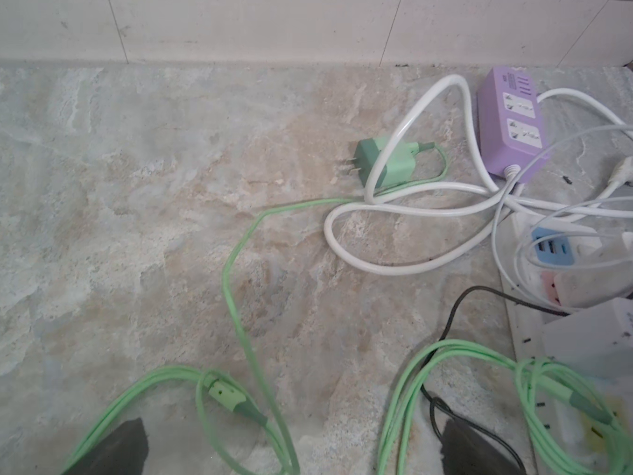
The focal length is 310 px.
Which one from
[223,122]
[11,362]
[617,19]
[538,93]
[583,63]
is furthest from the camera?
[583,63]

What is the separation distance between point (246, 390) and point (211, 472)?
0.153 feet

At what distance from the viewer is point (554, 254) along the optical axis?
28.0 centimetres

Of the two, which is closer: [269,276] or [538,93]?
[269,276]

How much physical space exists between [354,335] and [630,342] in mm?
154

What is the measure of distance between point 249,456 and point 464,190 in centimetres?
29.8

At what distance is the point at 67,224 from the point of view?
0.237 meters

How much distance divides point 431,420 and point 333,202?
0.588 ft

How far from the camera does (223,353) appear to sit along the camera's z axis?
212 mm

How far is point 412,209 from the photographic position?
0.995ft

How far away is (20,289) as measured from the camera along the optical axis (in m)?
0.206

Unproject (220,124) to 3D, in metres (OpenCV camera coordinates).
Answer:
(-0.101, -0.108, 0.324)

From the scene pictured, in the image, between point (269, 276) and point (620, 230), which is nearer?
point (269, 276)

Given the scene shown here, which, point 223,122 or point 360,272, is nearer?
point 360,272

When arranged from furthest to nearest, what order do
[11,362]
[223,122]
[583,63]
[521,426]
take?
1. [583,63]
2. [223,122]
3. [521,426]
4. [11,362]

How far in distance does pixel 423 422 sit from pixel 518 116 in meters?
0.319

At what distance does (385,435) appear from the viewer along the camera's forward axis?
204mm

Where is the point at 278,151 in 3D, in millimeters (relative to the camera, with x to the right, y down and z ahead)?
(-40, -80, 320)

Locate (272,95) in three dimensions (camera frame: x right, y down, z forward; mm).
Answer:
(-52, -150, 365)

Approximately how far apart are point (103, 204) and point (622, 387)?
410mm

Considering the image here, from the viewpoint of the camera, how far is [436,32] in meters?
0.455

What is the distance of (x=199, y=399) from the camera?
0.621 feet

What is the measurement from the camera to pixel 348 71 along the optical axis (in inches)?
16.37
